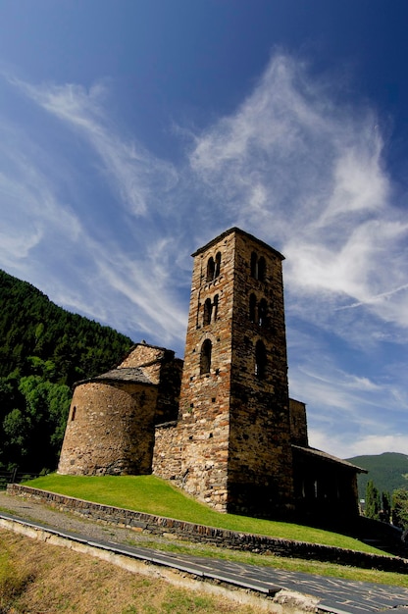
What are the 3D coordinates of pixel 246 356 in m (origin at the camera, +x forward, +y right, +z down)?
(19.47, 2.26, 2.62)

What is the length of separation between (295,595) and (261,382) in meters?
15.1

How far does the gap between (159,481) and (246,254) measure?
13.8m

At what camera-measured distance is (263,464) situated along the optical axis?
1777 cm

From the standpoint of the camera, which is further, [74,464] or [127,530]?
[74,464]

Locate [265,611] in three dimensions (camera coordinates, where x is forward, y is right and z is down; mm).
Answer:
(4637, 772, 3834)

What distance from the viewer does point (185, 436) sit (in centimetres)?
1883

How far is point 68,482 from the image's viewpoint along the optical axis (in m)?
18.8

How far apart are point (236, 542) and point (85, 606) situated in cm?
667

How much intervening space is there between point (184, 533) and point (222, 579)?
691 centimetres

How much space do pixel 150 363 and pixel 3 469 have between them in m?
30.8

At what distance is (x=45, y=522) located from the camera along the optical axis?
1119 cm

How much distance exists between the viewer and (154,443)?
70.1ft

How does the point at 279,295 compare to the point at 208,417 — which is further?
the point at 279,295

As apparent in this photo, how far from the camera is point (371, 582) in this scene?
9.14m

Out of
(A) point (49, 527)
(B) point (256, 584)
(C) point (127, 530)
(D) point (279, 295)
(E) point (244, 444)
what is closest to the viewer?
(B) point (256, 584)

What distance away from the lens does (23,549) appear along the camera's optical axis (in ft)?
28.5

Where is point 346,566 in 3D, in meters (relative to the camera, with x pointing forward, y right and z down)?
(12.98, 5.03, 9.14)

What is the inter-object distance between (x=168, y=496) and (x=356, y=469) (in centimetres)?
1797

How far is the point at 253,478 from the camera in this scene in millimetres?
17031

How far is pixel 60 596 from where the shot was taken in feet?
20.8

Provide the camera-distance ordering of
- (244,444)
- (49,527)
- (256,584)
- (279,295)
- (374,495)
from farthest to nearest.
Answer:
(374,495) > (279,295) > (244,444) > (49,527) > (256,584)

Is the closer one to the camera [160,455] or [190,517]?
[190,517]
